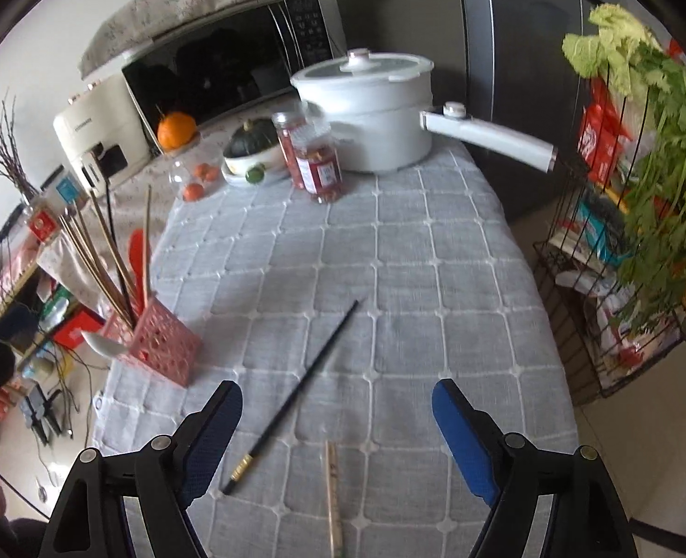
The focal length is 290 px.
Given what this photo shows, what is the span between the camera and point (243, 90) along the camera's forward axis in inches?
20.42

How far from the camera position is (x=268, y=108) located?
0.596 meters

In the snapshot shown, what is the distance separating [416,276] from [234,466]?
0.285 metres

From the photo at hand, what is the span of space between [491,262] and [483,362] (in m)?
0.129

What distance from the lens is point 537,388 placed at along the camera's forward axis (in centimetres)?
21.2

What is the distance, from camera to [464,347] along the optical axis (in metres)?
0.260

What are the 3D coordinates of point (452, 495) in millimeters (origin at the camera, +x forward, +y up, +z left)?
(172, -174, -92)

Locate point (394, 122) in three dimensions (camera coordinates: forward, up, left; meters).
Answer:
(0.376, 0.234, -0.076)

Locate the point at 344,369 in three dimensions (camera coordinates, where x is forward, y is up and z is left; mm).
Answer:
(271, -89, -1)

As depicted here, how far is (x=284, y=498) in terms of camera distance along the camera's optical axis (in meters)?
0.196

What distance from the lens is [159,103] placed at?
0.437 m

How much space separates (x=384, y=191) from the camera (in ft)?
1.402

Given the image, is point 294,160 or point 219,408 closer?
point 219,408

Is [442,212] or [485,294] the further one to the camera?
[442,212]

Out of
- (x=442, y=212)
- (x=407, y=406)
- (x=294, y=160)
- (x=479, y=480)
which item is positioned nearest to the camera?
(x=479, y=480)

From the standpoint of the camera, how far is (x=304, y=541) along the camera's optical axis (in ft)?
0.543

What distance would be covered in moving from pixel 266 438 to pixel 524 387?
0.252m

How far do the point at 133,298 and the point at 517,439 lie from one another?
0.330 metres

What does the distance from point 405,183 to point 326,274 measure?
20.6cm

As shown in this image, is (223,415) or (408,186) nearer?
(223,415)

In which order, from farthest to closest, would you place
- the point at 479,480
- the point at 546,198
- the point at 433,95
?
the point at 546,198
the point at 433,95
the point at 479,480

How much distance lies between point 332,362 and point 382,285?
0.343ft

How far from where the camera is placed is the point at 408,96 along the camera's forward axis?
1.138ft
